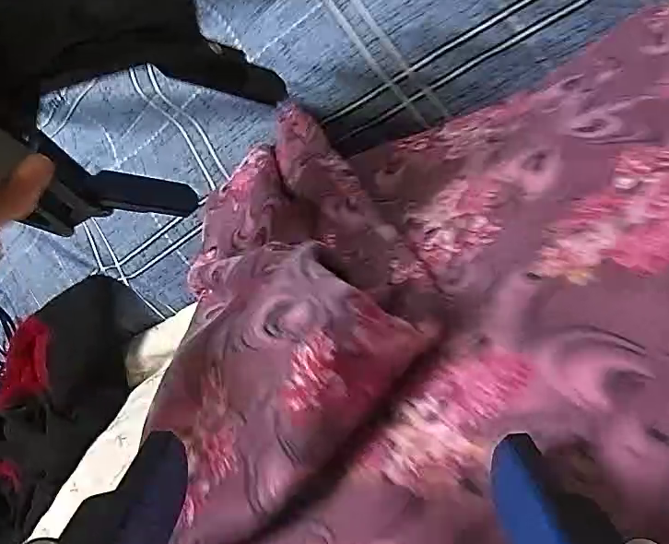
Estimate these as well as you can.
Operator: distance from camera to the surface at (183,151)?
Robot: 42.7 cm.
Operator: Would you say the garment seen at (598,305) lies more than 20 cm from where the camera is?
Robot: No.
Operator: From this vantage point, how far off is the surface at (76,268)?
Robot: 52.7 cm.
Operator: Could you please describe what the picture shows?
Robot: The picture shows a purple and pink floral fabric lying on a blue-grey cloth with a pattern of crossing lines, with dark gripper jaws at the lower edge, another gripper at the upper left, and black, red and cream fabrics at the left.
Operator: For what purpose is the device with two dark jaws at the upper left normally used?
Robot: Such a device is normally used to grasp and hold objects.
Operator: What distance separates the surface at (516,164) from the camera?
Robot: 24.0 cm.
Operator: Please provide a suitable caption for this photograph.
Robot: Gripper jaws are positioned around floral fabric on a checked cloth surface.
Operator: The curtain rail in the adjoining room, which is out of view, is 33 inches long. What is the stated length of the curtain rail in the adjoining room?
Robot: 33 inches
